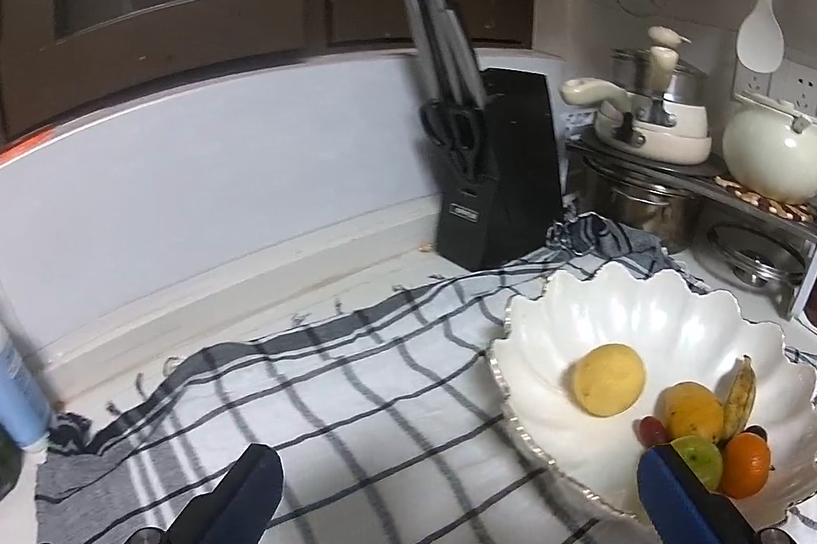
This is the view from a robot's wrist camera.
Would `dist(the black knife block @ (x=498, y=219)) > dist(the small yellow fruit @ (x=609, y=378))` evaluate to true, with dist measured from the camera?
Yes.
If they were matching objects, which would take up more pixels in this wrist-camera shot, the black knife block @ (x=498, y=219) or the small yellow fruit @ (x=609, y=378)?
The small yellow fruit.
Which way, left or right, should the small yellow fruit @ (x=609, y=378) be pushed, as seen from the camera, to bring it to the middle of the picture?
Left.
